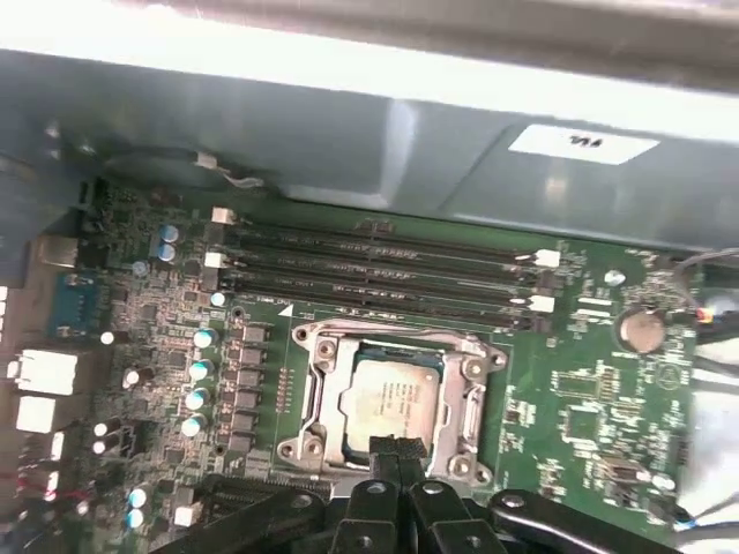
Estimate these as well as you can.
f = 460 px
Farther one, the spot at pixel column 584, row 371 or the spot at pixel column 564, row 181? spot at pixel column 584, row 371
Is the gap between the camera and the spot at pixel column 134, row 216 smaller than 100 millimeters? No.
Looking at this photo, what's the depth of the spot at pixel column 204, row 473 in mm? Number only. 221
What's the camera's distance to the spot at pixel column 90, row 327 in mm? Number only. 222
